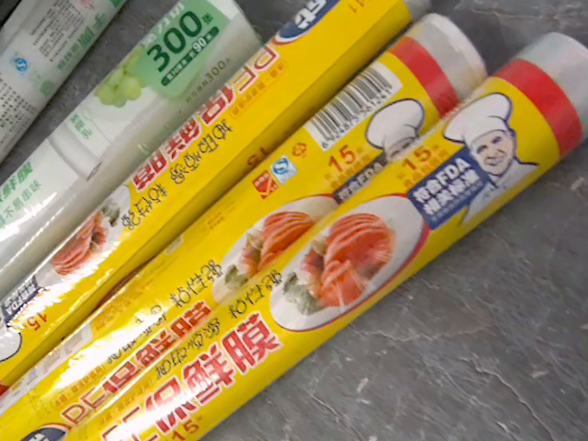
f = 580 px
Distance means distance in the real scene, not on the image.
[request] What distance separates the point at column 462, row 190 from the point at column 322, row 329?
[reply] 73 mm.
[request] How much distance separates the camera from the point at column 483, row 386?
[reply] 247 mm.
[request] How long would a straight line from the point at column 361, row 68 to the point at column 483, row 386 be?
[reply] 143 mm.
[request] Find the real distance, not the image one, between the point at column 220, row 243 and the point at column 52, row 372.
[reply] 103 mm.
